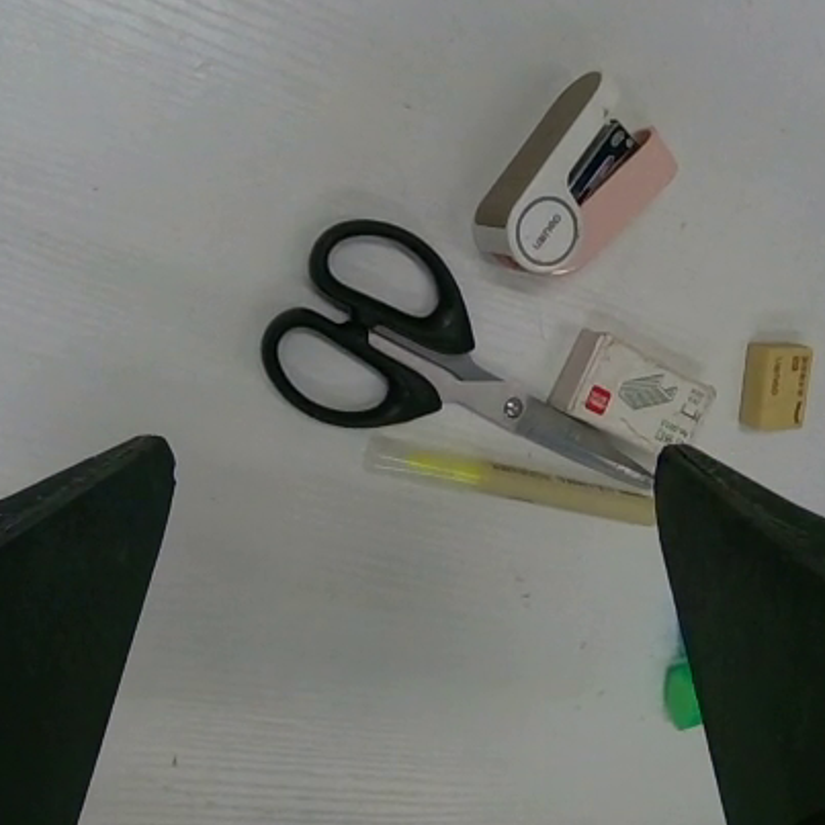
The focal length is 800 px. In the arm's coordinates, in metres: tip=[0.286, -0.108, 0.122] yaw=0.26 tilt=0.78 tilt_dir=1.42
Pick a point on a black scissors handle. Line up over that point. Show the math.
Black scissors handle: pixel (443, 330)
Going straight down, the gripper lands at: (291, 360)
Gap right in the picture ≈ 0.048 m
Gap up in the picture ≈ 0.008 m
Picture right, in the arm's axes = (cos(yaw), sin(yaw)) = (cos(0.26), sin(0.26)) = (0.966, 0.257)
Picture up, in the arm's axes = (-sin(yaw), cos(yaw)) = (-0.257, 0.966)
Move = gap right * picture right + gap up * picture up = 0.048 * (0.966, 0.257) + 0.008 * (-0.257, 0.966) = (0.044, 0.020) m
New position = tip + move = (0.286, -0.108) + (0.044, 0.020) = (0.330, -0.088) m
Distance to move = sqrt(0.044^2 + 0.020^2) = 0.048 m
Already lined up (within 0.02 m)? 0.048 >= 0.02, so no
